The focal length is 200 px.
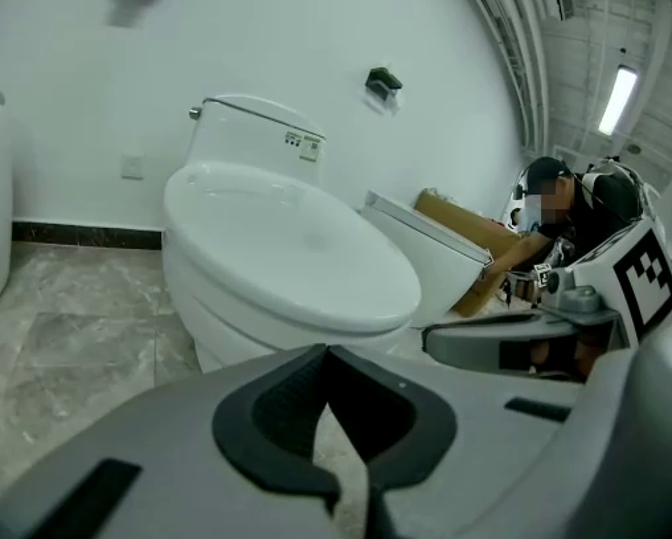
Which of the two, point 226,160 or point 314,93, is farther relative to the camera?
point 314,93

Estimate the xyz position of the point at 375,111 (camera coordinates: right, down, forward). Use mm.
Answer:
(225, -858, 894)

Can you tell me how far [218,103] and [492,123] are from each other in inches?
112.34

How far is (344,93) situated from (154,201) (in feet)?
3.240

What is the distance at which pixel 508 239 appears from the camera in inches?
41.02

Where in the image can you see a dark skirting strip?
(76, 232)

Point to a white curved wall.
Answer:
(302, 7)

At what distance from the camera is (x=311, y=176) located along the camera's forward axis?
1.842ft

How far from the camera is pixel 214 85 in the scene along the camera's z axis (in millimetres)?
477

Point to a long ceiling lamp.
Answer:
(618, 101)

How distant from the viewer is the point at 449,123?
126.1cm

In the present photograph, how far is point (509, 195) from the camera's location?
11.598ft

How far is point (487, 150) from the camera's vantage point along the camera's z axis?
1.888m

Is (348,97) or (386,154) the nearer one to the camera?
(348,97)

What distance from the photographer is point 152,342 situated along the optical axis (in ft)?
1.311

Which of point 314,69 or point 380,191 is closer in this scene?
point 314,69

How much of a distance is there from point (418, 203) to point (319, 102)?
3.711 ft

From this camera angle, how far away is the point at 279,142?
0.481 m

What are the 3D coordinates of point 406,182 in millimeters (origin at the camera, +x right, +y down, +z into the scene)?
(529, -636, 1347)

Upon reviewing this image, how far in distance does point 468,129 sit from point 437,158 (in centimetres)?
61.6
